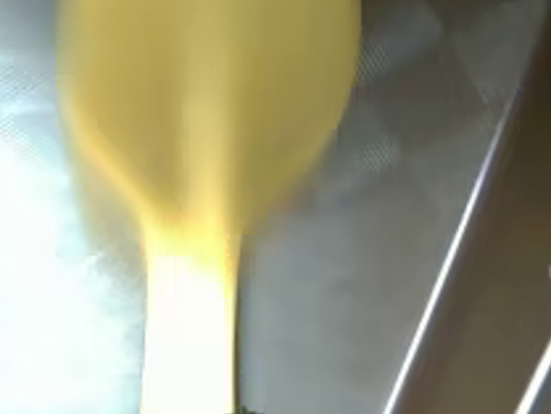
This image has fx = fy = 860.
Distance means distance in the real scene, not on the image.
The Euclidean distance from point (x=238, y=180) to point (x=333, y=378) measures 4cm.
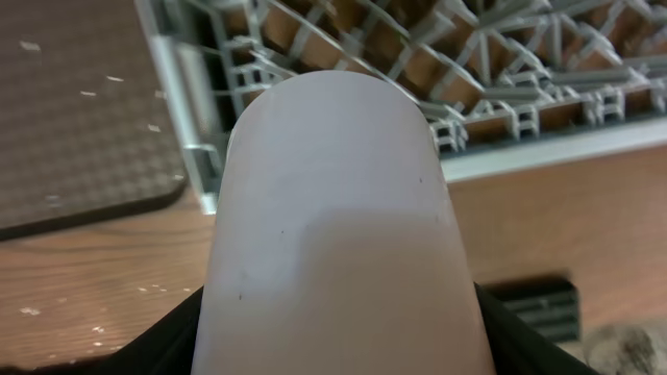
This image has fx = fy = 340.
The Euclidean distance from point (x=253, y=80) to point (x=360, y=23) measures 10cm.
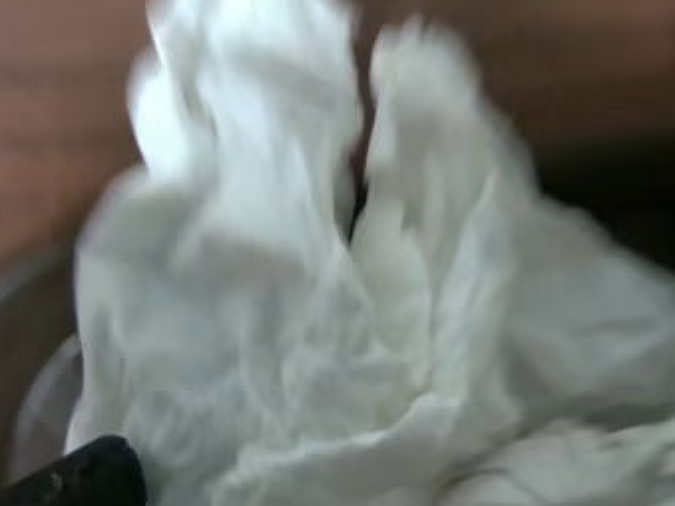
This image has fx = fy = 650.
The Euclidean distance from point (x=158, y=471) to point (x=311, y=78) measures 6cm.
